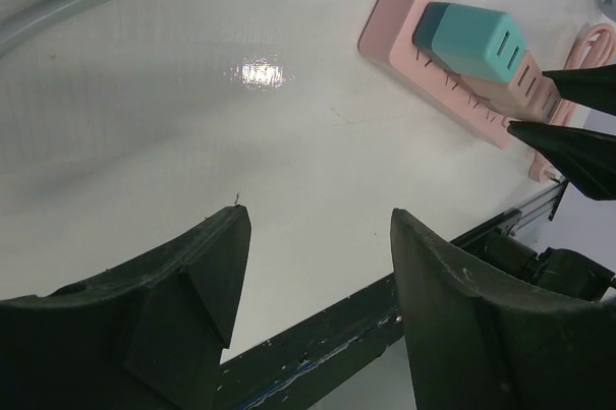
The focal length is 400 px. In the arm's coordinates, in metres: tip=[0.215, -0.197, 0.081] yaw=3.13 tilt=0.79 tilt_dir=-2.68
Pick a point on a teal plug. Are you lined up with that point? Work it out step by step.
Teal plug: at (479, 43)
Spot straight below the gripper: (220, 141)
Error right in the image ≈ 0.110 m
Error up in the image ≈ 0.043 m
Image right, in the arm's axes = (cos(yaw), sin(yaw)) = (cos(3.13), sin(3.13)) = (-1.000, 0.012)
Image up, in the arm's axes = (-sin(yaw), cos(yaw)) = (-0.012, -1.000)
Move = error right × image right + error up × image up = 0.110 × (-1.000, 0.012) + 0.043 × (-0.012, -1.000) = (-0.111, -0.042) m
Target = tip + move = (0.215, -0.197) + (-0.111, -0.042) = (0.104, -0.239) m
Length of the move = √((-0.111)² + (-0.042)²) = 0.119 m
Lined up (within 0.02 m)? 0.119 ≥ 0.02, so no
